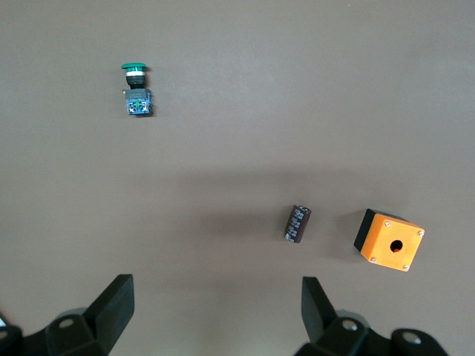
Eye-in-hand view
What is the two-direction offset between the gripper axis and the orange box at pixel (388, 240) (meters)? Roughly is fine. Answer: The sideways and vertical offset from the gripper's axis to the orange box at pixel (388, 240) is 0.26 meters right and 0.07 meters down.
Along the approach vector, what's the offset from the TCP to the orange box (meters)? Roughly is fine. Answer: The orange box lies ahead of the gripper tips, along the gripper axis, by 0.29 meters.
